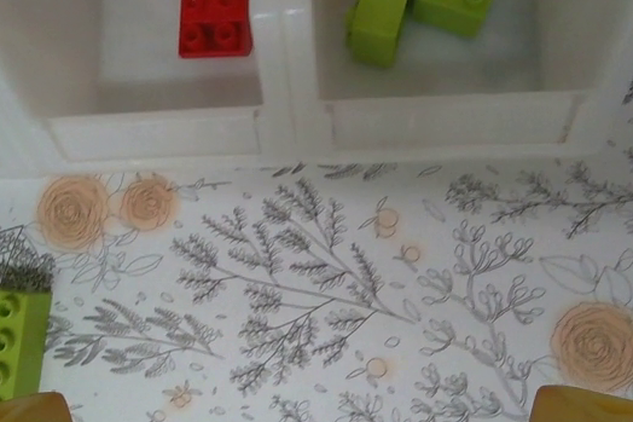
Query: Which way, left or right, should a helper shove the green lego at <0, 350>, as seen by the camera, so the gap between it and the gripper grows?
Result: left
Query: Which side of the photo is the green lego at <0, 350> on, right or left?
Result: left
